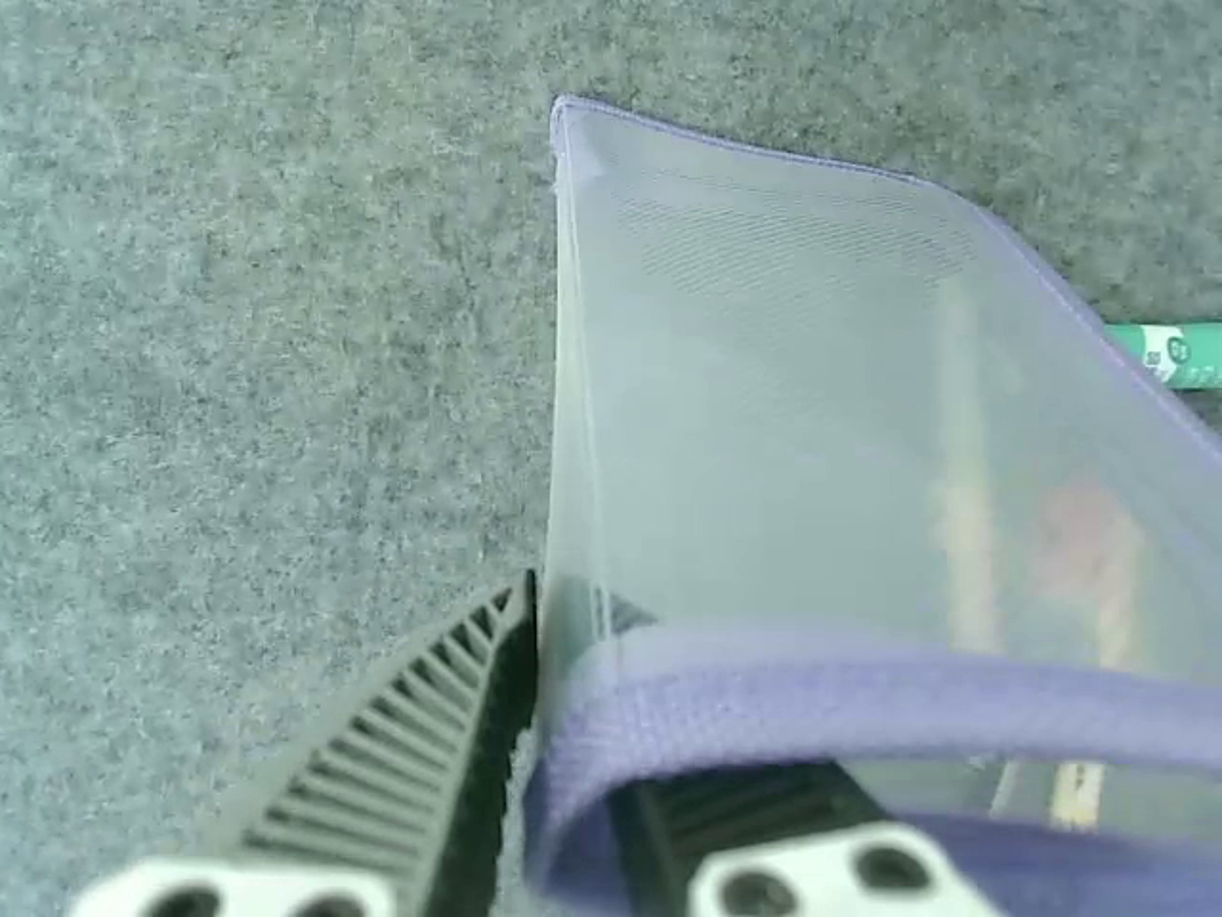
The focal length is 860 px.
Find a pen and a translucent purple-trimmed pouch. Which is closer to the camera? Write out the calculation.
Pen: pixel (1169, 352), depth ≈ 24.6 cm
Translucent purple-trimmed pouch: pixel (804, 421), depth ≈ 22.3 cm
Compare the depths: 22.3 < 24.6
Closer: translucent purple-trimmed pouch
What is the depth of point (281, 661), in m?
0.26
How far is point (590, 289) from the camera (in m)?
0.23
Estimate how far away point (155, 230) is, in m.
0.26
